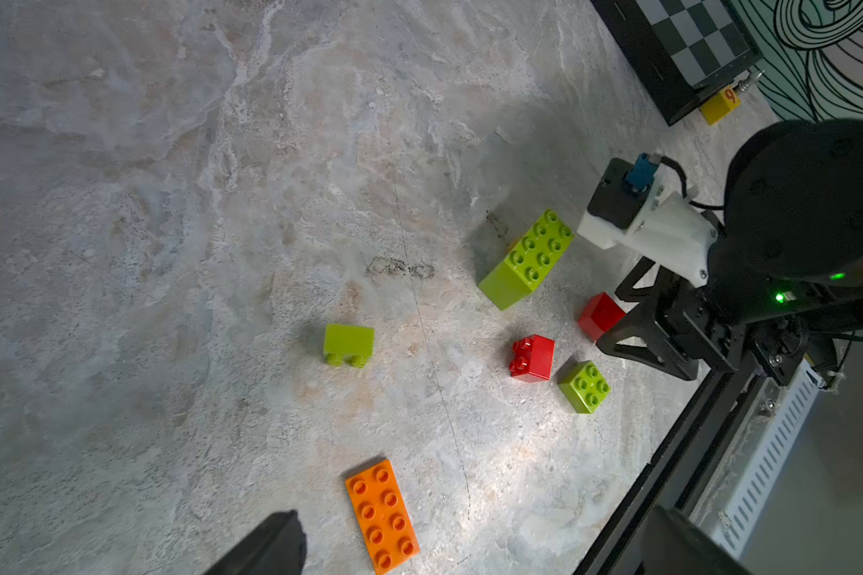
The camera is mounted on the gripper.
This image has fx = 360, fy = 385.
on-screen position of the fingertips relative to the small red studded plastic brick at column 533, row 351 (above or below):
Below
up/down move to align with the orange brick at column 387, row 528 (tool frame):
5.6 inches down
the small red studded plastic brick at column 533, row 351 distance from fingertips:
8.0 inches
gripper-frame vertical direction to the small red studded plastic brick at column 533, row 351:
Down
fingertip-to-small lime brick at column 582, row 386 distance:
9.4 inches
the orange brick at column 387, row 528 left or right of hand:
Left
